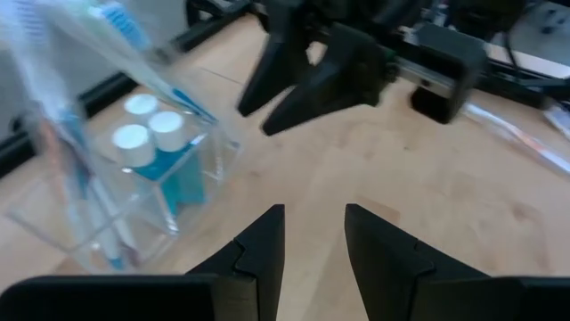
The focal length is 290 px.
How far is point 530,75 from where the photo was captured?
1.434ft

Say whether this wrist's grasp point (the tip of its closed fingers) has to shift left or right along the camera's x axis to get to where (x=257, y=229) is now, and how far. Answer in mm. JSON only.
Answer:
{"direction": "left", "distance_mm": 18}

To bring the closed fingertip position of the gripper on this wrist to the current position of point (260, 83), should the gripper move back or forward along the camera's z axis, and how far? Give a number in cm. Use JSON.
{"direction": "forward", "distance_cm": 8.3}

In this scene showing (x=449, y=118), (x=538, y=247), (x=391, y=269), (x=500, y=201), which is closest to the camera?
(x=391, y=269)

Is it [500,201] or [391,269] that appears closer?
[391,269]

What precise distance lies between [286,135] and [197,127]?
0.425 feet

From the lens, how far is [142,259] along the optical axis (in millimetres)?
232

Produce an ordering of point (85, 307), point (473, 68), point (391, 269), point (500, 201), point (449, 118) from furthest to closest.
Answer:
point (500, 201) > point (449, 118) > point (473, 68) > point (391, 269) > point (85, 307)

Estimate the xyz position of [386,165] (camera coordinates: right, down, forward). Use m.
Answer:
(0.111, 0.002, 0.322)

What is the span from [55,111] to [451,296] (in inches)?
7.44

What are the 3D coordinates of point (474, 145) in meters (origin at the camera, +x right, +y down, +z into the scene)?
(0.232, -0.022, 0.356)

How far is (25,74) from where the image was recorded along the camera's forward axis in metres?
0.138

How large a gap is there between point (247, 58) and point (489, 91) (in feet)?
1.201

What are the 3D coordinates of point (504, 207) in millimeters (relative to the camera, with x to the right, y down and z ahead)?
(228, 46, 300)

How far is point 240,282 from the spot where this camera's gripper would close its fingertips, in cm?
6.5

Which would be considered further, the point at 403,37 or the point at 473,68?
the point at 403,37

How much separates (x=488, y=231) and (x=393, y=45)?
0.722 ft

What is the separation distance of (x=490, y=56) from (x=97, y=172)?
580 mm

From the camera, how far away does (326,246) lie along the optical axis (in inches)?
10.00

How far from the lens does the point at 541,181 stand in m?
0.327

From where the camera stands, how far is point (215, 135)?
0.251 metres

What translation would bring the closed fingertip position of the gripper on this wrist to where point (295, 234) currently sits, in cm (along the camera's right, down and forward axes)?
(-0.3, 4.4, 14.9)

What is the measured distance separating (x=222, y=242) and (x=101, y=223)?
0.095 m

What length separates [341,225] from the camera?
0.883ft

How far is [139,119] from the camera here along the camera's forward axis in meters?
0.203

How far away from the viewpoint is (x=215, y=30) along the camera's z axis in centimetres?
46.0

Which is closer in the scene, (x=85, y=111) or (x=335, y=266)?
(x=335, y=266)
